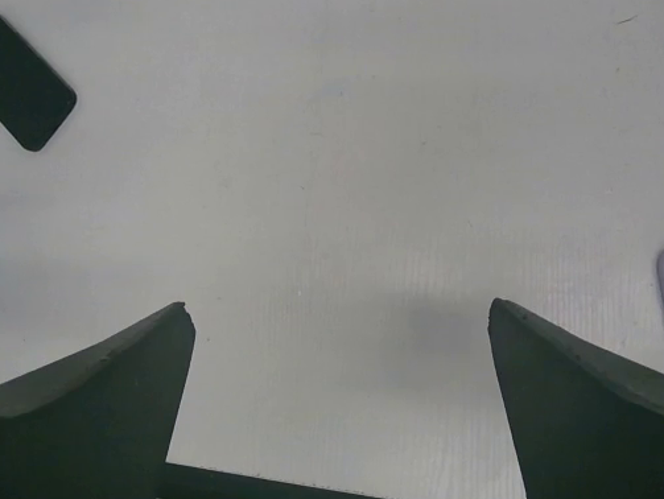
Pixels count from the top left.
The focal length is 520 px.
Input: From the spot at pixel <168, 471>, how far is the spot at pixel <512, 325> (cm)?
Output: 37.3 cm
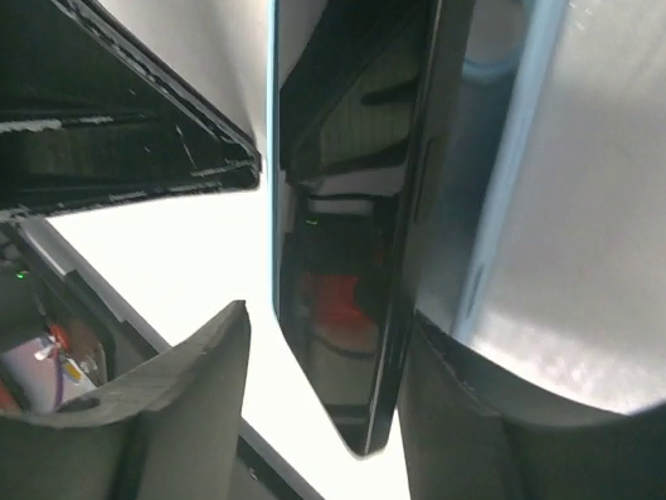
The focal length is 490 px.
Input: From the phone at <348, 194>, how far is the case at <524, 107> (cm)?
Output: 5.2 cm
